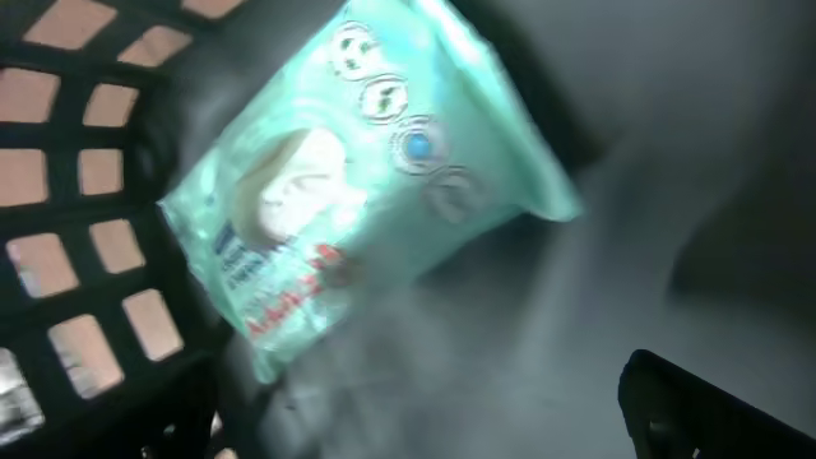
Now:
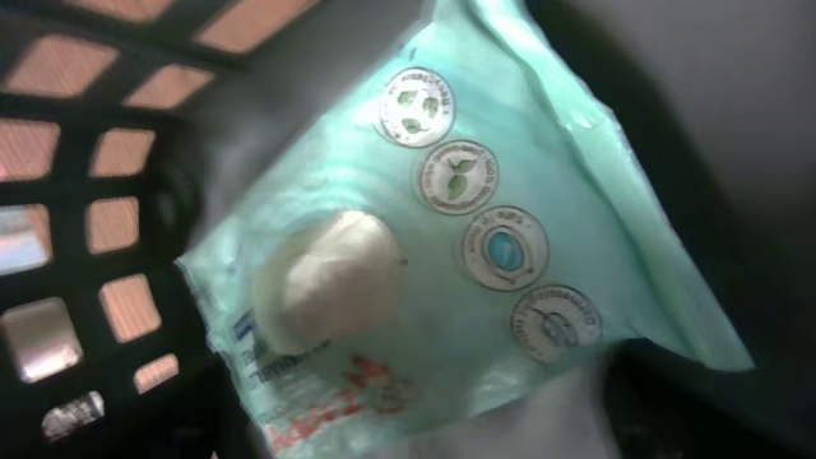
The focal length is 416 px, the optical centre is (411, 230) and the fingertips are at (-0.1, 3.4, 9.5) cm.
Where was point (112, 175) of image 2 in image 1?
[103, 125]
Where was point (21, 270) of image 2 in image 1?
[22, 207]
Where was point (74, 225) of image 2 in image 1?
[69, 168]
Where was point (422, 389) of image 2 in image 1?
[370, 262]
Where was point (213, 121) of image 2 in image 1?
[188, 82]
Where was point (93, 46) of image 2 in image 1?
[97, 6]
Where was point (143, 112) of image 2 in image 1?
[132, 69]
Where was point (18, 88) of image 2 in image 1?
[30, 41]
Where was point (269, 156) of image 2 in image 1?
[237, 107]
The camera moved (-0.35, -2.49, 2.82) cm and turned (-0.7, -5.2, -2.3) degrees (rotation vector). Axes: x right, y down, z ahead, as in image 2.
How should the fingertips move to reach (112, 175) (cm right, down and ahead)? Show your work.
Same point in image 1: (103, 125)
Lens distortion: small
Corrected for the turn = (103, 125) rotated by (0.7, 5.2, 2.3) degrees = (161, 115)
Disparity in y = 115 - 175 = -60 px
Pixels from centre = 115 - 230 = -115 px
Depth = (focal length · move down - pixels from centre · move ahead) / disparity = (416 · (-2.49) - (-115) · 2.82) / (-60) = (-1035.84 - (-324.3)) / (-60) = -711.54 / (-60) = 11.9 cm
Right of the camera = (x - centre x) · depth / focal length = (112 - 411) · 11.9 / 416 = -8.6 cm
Down from the camera = (y - centre y) · depth / focal length = (175 - 230) · 11.9 / 416 = -1.6 cm
From the fingertips = (right, down, depth) - fingertips = (-8.6, -1.6, 11.9) - (-0.1, 3.4, 9.5) = (-8.5, -5.0, 2.4) cm
Between the fingers? no
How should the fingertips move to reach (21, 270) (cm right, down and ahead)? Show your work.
Same point in image 1: (22, 207)
Lens distortion: small
Corrected for the turn = (22, 207) rotated by (0.7, 5.2, 2.3) degrees = (88, 190)
Disparity in y = 190 - 270 = -80 px
Pixels from centre = 190 - 230 = -40 px
Depth = (focal length · move down - pixels from centre · move ahead) / disparity = (416 · (-2.49) - (-40) · 2.82) / (-80) = (-1035.84 - (-112.8)) / (-80) = -923.04 / (-80) = 11.5 cm
Right of the camera = (x - centre x) · depth / focal length = (21 - 411) · 11.5 / 416 = -10.8 cm
Down from the camera = (y - centre y) · depth / focal length = (270 - 230) · 11.5 / 416 = 1.1 cm
From the fingertips = (right, down, depth) - fingertips = (-10.8, 1.1, 11.5) - (-0.1, 3.4, 9.5) = (-10.7, -2.3, 2.0) cm
Between the fingers? no
